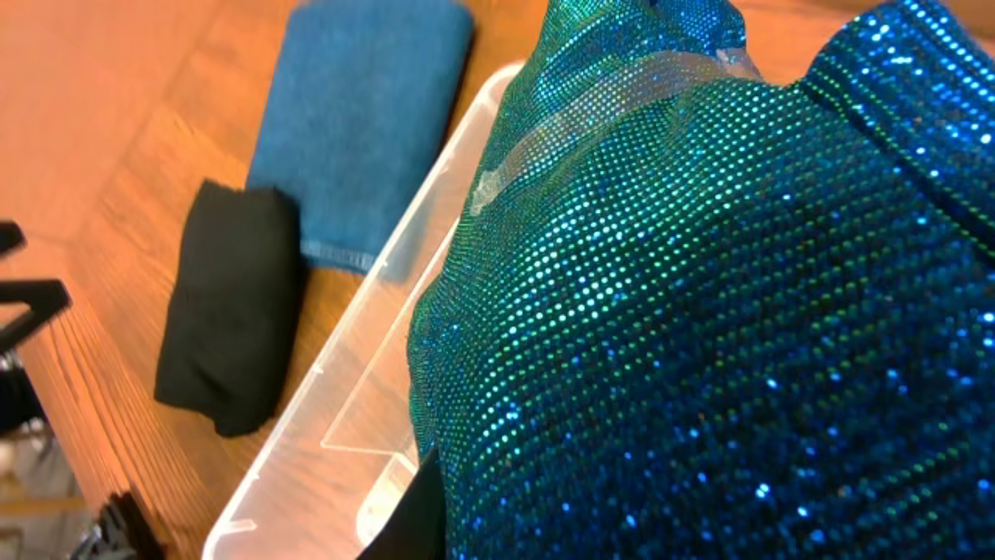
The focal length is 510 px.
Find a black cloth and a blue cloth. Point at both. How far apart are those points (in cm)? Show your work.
Black cloth: pixel (240, 277), depth ~ 47.7 cm
Blue cloth: pixel (375, 53), depth ~ 49.0 cm
Difference in the image plane ~ 25.2 cm
Depth difference = 49.0 - 47.7 = 1.3 cm
Distance = sqrt(difference in the image plane**2 + depth difference**2) = sqrt(25.2**2 + 1.3**2) = 25.2 cm
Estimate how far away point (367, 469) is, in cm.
40.5
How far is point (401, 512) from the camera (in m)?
0.063
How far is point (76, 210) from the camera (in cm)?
77.1
